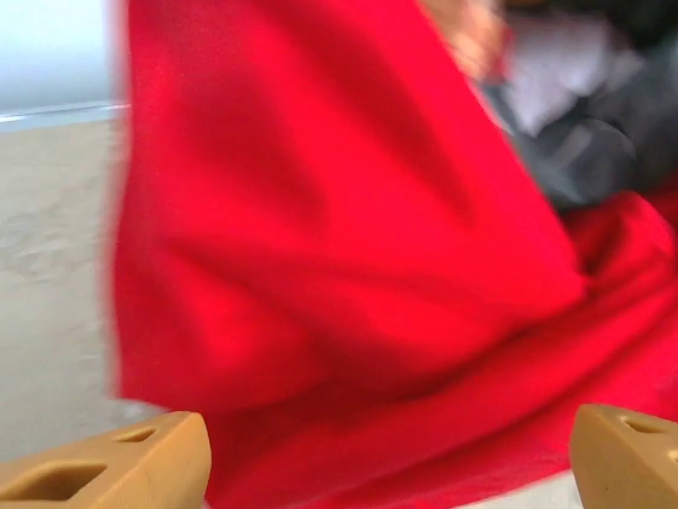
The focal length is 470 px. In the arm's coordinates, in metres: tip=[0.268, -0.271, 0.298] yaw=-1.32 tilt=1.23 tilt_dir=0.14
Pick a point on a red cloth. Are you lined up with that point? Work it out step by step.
Red cloth: pixel (426, 369)
Spot straight below the gripper: below the image
Error right in the image ≈ 0.020 m
Error up in the image ≈ 0.030 m
Image right, in the arm's axes = (cos(yaw), sin(yaw)) = (cos(-1.32), sin(-1.32)) = (0.248, -0.969)
Image up, in the arm's axes = (-sin(yaw), cos(yaw)) = (0.969, 0.248)
Move = error right · image right + error up · image up = 0.020 · (0.248, -0.969) + 0.030 · (0.969, 0.248) = (0.034, -0.012) m
Target = tip + move = (0.268, -0.271) + (0.034, -0.012) = (0.302, -0.283) m
Length of the move = √(0.034² + (-0.012)²) = 0.036 m
Lined up (within 0.02 m)? 0.036 ≥ 0.02, so no
